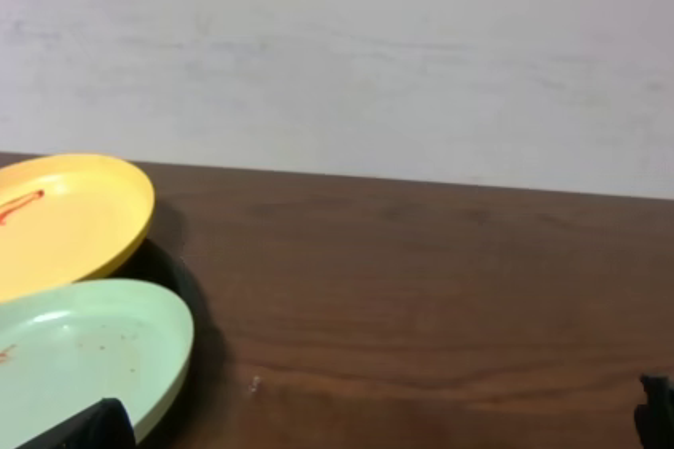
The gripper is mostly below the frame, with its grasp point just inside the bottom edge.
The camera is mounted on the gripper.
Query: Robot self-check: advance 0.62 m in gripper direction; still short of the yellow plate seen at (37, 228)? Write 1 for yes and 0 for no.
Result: 0
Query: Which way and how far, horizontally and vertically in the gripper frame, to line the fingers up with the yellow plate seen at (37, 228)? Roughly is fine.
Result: left 28 cm and down 9 cm
